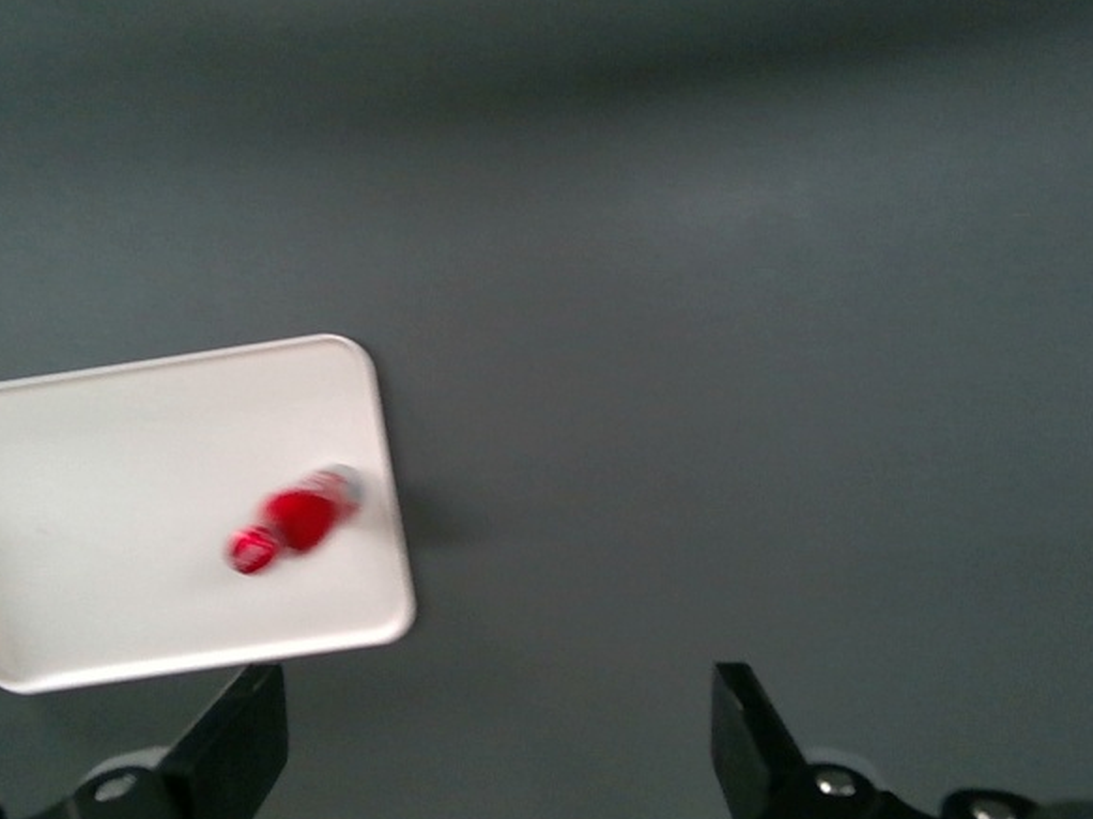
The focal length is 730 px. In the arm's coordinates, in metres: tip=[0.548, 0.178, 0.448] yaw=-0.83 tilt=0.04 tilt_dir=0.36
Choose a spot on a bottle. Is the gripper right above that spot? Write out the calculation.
Bottle: at (299, 515)
Spot straight below the gripper: (519, 444)
Gap right in the picture ≈ -0.153 m
Gap up in the picture ≈ -0.036 m
Picture right, in the arm's axes = (cos(yaw), sin(yaw)) = (cos(-0.83), sin(-0.83)) = (0.675, -0.738)
Picture up, in the arm's axes = (-sin(yaw), cos(yaw)) = (0.738, 0.675)
Move = gap right · picture right + gap up · picture up = -0.153 · (0.675, -0.738) + (-0.036) · (0.738, 0.675) = (-0.130, 0.089) m
Goal = tip + move = (0.548, 0.178) + (-0.130, 0.089) = (0.418, 0.267) m
Distance to move = √((-0.130)² + 0.089²) = 0.158 m
Lined up (within 0.02 m)? 0.158 ≥ 0.02, so no
